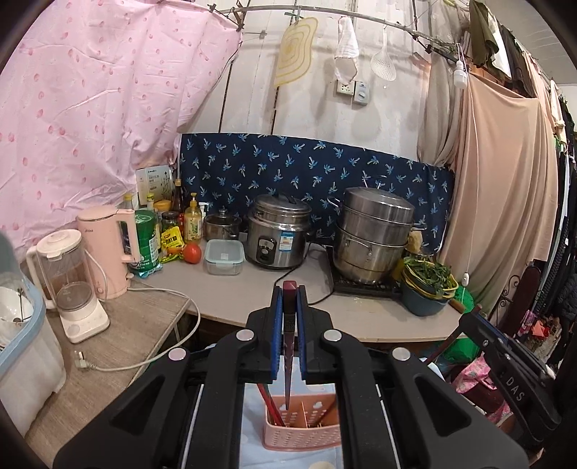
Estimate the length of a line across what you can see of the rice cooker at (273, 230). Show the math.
Physical size ≈ 22.7 cm
Edge pixels: (248, 228), (307, 233)
Size in the image = √((307 - 248)² + (233 - 228)²) = 59 px
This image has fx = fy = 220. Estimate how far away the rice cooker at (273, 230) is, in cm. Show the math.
Depth = focal length · physical size / size in the image = 220 · 22.7 / 59 = 84.6 cm
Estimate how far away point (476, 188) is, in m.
0.792
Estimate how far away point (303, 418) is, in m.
0.269
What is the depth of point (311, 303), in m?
0.713
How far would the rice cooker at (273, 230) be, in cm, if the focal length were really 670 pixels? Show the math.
Depth = focal length · physical size / size in the image = 670 · 22.7 / 59 = 257.8 cm
